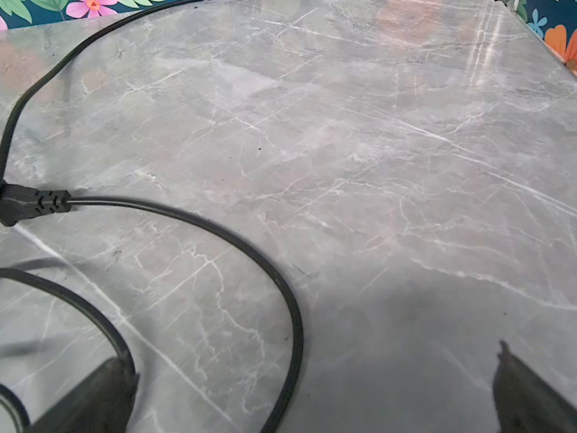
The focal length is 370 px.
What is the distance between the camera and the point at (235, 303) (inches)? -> 8
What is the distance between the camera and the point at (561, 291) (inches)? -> 7
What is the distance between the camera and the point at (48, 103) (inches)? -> 12
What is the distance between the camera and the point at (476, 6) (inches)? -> 13
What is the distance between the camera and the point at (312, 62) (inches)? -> 12
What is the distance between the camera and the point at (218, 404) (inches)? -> 7
